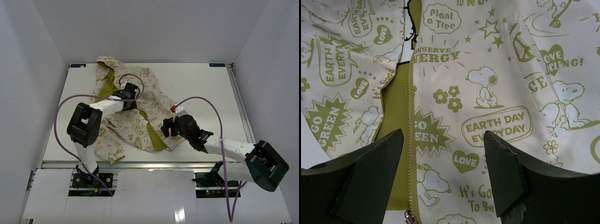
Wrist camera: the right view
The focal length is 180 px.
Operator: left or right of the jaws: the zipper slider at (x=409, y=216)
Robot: left
